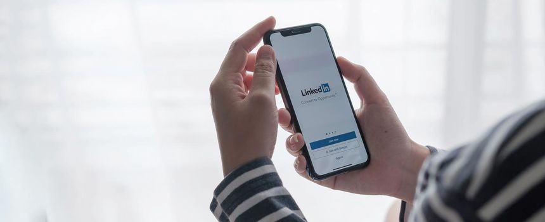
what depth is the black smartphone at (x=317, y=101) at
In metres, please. 0.685 m
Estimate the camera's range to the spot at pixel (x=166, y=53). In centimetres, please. 84.7 cm
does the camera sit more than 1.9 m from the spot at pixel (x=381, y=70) Nope
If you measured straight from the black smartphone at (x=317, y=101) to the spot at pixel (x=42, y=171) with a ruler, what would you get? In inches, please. 15.1 in
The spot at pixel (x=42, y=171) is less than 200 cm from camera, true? Yep
